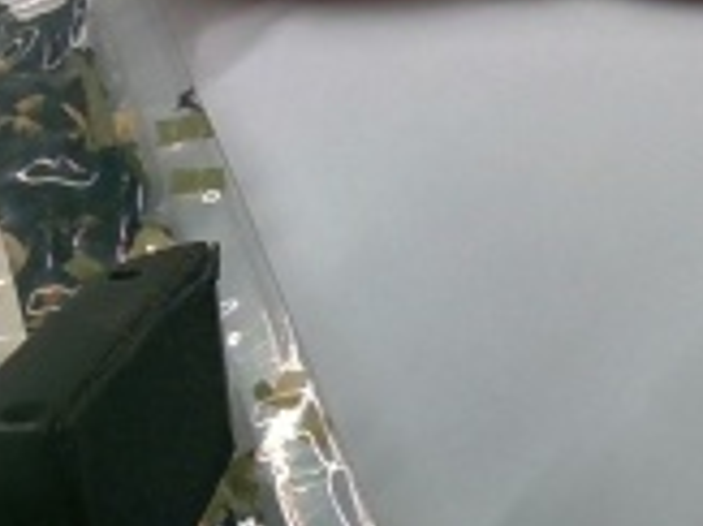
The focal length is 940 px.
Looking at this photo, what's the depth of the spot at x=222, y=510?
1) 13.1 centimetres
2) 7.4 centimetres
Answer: 1
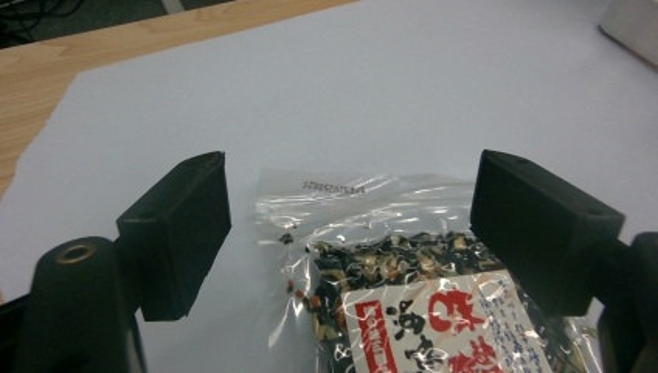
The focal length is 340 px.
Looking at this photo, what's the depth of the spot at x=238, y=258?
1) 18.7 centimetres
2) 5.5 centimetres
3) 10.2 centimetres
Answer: 1
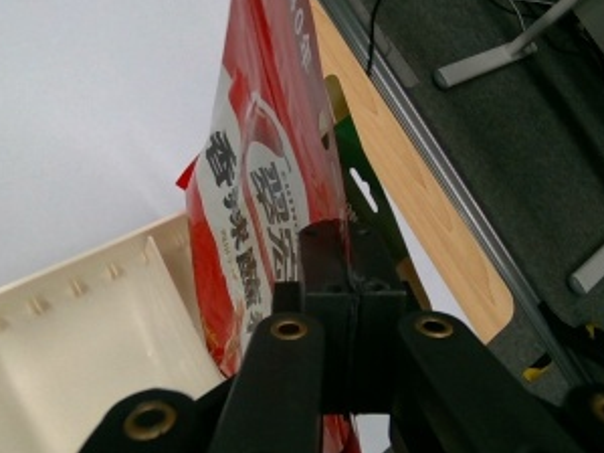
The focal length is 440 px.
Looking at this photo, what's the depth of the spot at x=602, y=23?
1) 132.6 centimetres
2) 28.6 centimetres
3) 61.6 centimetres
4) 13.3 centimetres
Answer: 1
